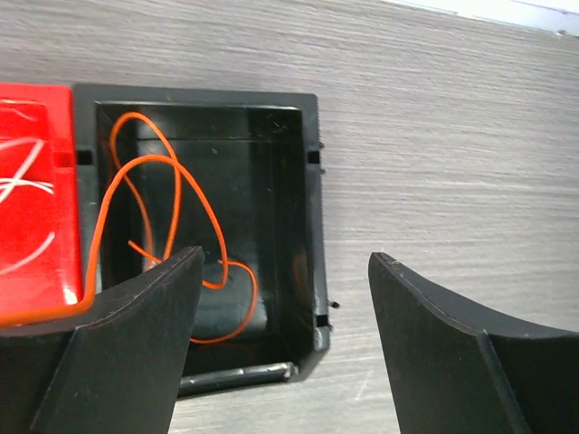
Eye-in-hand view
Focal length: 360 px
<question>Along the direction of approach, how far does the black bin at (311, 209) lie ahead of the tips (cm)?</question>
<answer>4.5 cm in the pointing direction.</answer>
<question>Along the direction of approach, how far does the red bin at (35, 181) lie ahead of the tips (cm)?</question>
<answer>7.6 cm in the pointing direction.</answer>
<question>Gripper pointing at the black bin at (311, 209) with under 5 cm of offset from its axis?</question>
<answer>Yes</answer>
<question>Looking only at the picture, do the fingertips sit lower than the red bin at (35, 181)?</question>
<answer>Yes.</answer>
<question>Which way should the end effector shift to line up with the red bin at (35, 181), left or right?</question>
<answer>Pretty sure it's left.</answer>
